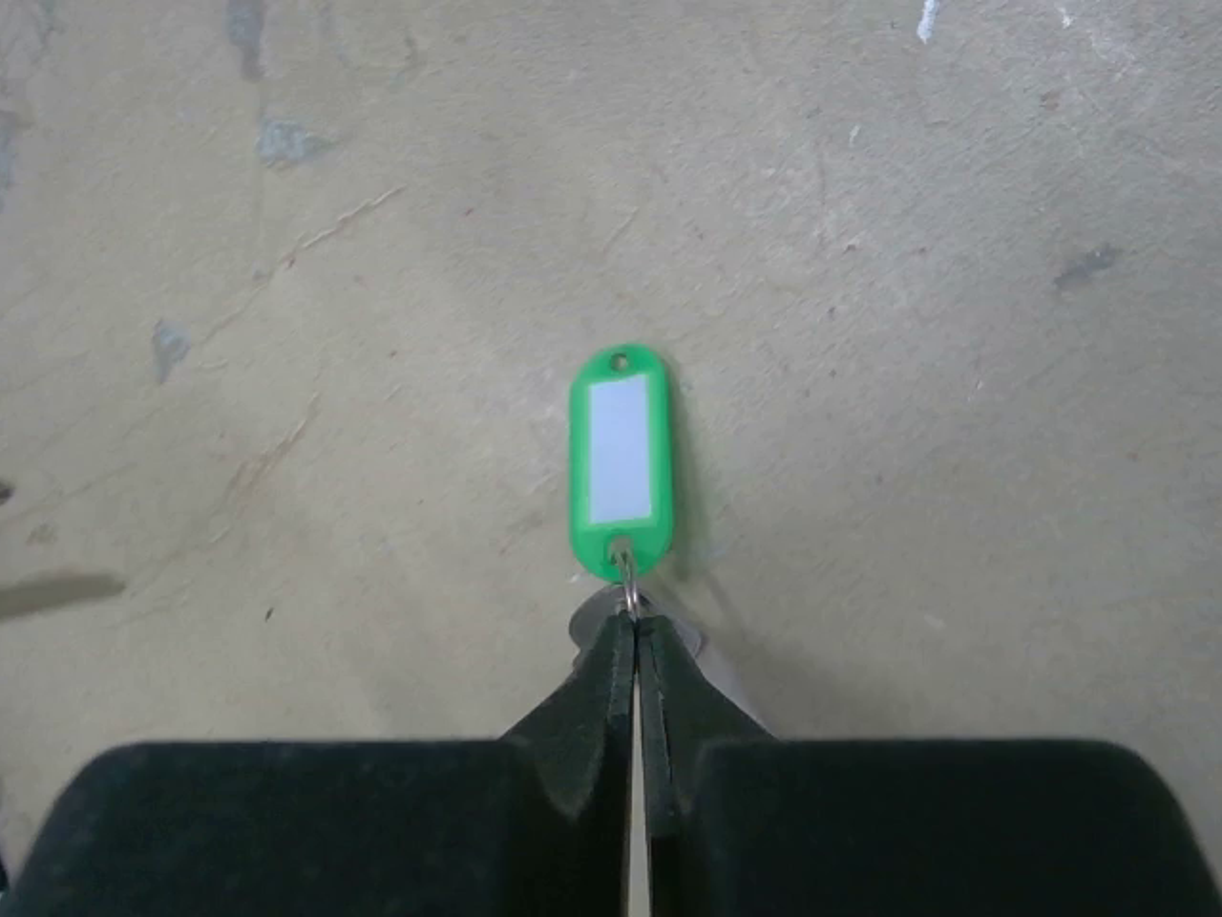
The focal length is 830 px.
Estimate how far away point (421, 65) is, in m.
0.195
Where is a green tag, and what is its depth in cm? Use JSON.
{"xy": [619, 386], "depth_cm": 16.4}
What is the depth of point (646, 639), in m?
0.130
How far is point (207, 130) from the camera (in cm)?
22.8
